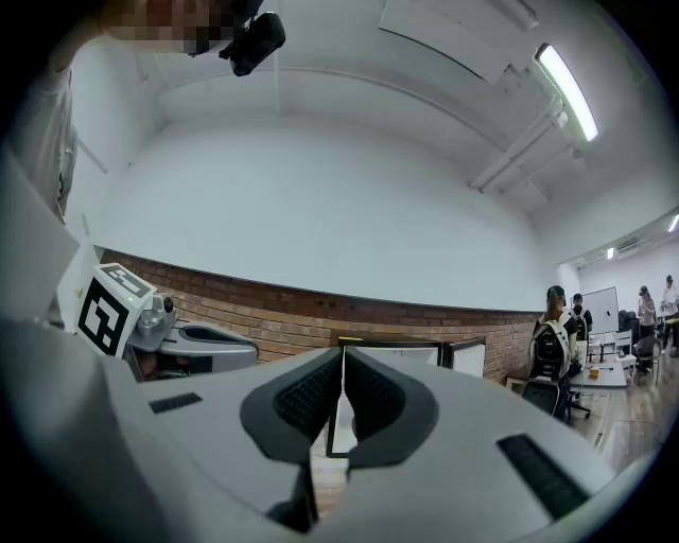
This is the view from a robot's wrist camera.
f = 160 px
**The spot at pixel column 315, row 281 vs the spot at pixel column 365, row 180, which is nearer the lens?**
spot at pixel column 315, row 281

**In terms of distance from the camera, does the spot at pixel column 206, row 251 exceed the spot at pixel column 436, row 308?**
No

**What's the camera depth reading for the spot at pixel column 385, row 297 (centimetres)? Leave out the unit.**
86.9

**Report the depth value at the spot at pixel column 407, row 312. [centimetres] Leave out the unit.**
100.3

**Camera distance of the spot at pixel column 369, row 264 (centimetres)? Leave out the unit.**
90.0

